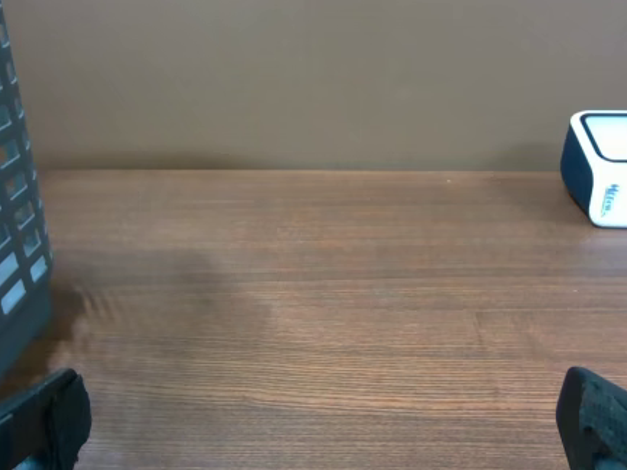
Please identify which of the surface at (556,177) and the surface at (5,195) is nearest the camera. the surface at (5,195)
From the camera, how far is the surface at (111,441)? 28.4 centimetres
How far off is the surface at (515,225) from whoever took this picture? 48.2 centimetres
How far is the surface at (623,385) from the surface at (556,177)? 33.4 centimetres
